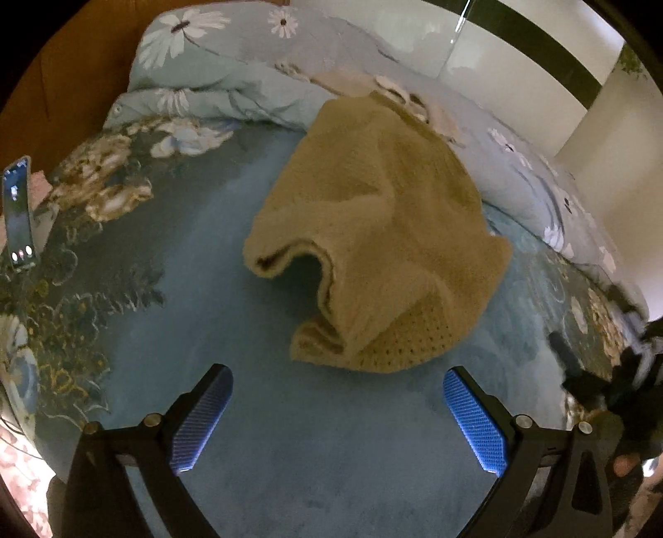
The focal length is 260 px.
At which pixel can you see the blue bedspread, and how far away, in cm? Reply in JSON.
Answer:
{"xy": [199, 269], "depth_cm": 23.7}

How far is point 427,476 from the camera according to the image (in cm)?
18.2

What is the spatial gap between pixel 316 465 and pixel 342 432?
0.124 ft

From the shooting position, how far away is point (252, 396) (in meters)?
0.19

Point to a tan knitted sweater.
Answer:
(381,232)

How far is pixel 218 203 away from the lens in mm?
287

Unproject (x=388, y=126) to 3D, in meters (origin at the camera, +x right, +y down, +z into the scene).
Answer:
(0.086, -0.269, 0.348)

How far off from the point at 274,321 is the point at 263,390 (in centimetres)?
6.5

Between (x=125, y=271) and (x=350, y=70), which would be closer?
(x=125, y=271)

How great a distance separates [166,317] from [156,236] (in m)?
0.11

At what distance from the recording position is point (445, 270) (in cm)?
29.4

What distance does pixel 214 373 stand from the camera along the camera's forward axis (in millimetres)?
97

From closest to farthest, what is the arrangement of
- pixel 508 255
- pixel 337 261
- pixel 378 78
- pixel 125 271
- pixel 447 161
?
pixel 337 261
pixel 125 271
pixel 508 255
pixel 447 161
pixel 378 78

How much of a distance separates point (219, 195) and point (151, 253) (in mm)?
116

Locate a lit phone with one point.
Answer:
(18, 215)

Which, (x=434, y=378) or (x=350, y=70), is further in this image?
(x=350, y=70)

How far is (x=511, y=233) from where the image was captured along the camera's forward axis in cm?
39.9

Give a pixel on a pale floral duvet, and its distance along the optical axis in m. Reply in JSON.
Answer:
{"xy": [232, 83], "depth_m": 0.342}

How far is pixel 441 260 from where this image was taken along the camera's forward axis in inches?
11.90

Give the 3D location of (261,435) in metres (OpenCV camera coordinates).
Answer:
(-0.060, 0.118, 0.178)

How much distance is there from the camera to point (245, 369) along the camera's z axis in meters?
0.20
